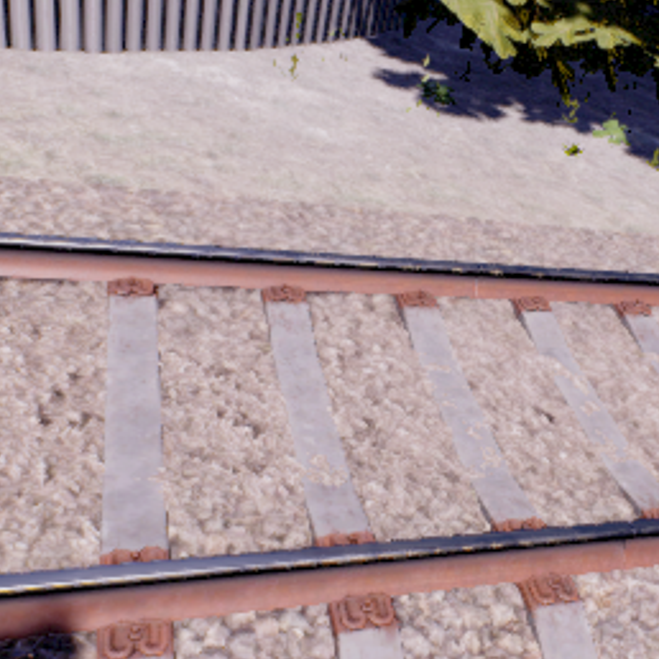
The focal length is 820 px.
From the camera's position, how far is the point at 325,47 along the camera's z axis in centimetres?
921

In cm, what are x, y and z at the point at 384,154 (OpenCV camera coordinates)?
(52, -150, 711)

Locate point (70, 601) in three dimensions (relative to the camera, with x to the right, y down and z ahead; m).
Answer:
(-0.81, 0.89, 2.88)

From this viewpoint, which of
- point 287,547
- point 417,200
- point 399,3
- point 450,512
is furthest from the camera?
point 399,3

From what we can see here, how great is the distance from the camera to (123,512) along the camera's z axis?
132 inches

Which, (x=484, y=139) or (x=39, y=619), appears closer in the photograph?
(x=39, y=619)

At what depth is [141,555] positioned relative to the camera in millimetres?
3107

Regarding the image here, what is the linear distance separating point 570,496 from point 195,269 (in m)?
2.33

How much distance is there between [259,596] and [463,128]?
5.99 metres

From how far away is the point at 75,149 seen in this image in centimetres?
616

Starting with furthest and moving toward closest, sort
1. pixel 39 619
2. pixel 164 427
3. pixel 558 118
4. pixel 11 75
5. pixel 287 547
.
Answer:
1. pixel 558 118
2. pixel 11 75
3. pixel 164 427
4. pixel 287 547
5. pixel 39 619

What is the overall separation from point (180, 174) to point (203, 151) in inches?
18.1

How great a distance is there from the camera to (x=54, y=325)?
428cm

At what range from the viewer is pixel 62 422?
3.76m

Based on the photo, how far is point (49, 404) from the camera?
384cm

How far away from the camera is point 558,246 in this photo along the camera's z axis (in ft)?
19.7

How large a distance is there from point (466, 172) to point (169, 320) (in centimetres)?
361

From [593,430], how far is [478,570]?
1.35 m

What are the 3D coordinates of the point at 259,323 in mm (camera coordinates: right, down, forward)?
(-335, -30, 4548)

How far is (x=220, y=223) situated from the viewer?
17.7 ft

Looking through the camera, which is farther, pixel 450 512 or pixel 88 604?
pixel 450 512

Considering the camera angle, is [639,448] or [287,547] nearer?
[287,547]

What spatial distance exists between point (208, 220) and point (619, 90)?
7100mm
